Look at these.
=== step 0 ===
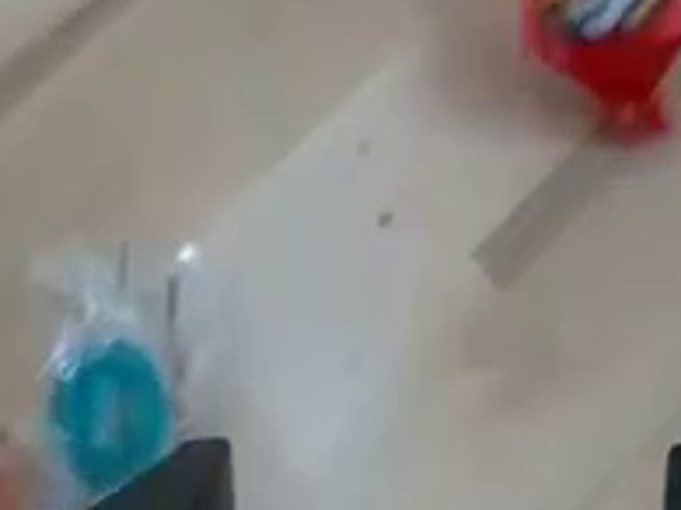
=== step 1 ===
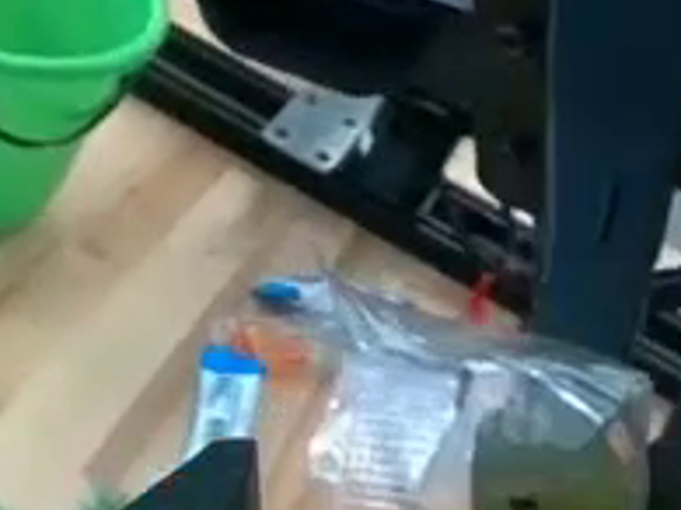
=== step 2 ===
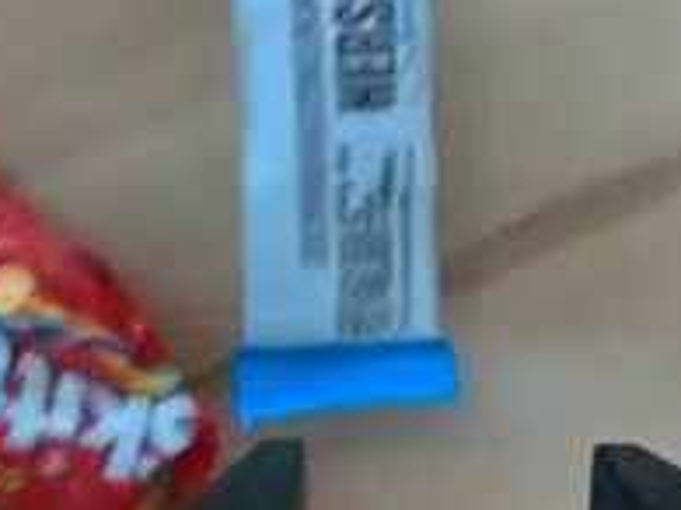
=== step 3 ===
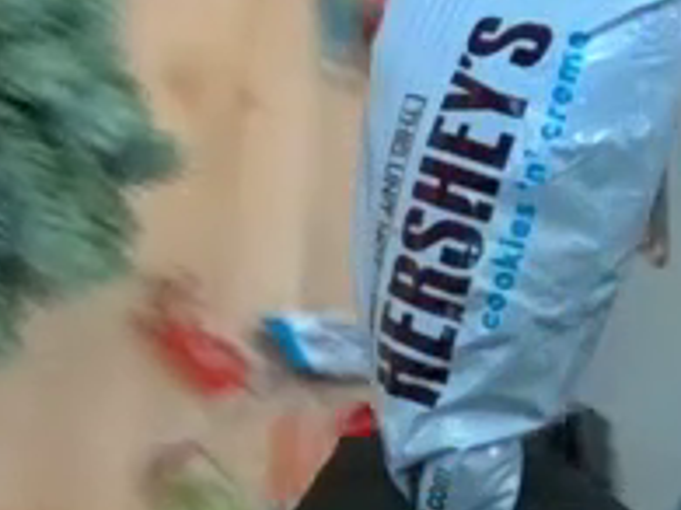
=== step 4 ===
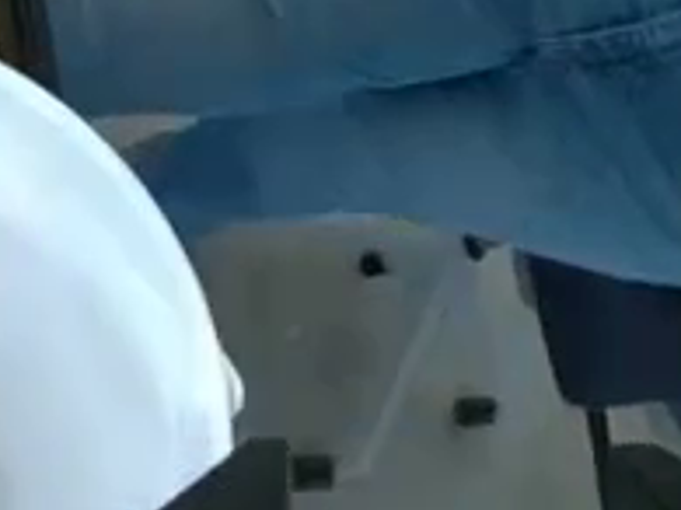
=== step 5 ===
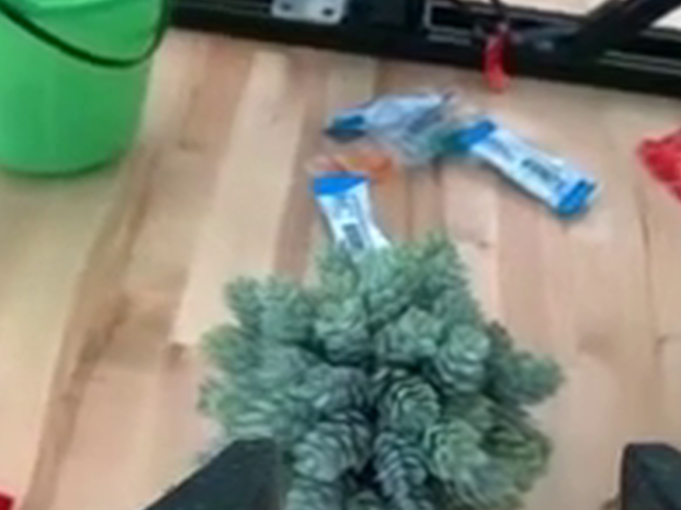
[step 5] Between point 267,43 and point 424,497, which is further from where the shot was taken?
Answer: point 267,43
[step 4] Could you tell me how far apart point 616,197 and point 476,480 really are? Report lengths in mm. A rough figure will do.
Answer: approximately 1136 mm
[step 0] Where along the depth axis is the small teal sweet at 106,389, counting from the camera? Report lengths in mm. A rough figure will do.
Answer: approximately 222 mm
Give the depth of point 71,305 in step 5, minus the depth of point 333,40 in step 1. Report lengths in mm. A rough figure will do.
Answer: 412 mm
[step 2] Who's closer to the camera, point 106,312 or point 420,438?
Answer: point 106,312
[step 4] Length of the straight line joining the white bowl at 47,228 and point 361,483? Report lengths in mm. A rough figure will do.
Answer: approximately 1440 mm
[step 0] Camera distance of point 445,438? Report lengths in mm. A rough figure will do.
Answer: approximately 249 mm
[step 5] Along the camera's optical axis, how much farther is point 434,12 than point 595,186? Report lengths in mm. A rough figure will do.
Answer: approximately 143 mm
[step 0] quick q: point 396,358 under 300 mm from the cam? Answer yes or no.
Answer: yes
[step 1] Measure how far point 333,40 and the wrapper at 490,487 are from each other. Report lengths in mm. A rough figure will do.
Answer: approximately 109 mm
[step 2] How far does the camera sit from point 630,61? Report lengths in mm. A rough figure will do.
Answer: approximately 172 mm
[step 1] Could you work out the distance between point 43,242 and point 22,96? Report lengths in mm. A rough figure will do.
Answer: approximately 123 mm
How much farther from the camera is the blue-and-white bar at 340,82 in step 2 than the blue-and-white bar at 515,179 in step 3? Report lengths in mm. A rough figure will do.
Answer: 69 mm
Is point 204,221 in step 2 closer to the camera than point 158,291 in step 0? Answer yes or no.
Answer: yes
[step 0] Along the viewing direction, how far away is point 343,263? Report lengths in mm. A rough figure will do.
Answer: approximately 243 mm
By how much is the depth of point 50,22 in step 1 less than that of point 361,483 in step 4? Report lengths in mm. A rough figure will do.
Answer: 1018 mm
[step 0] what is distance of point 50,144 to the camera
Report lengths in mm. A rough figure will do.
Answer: approximately 226 mm
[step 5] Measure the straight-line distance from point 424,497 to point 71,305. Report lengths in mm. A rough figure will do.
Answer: approximately 269 mm
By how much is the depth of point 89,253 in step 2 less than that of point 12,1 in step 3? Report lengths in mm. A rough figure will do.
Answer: 174 mm
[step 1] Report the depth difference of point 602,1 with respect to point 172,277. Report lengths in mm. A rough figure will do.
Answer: approximately -490 mm
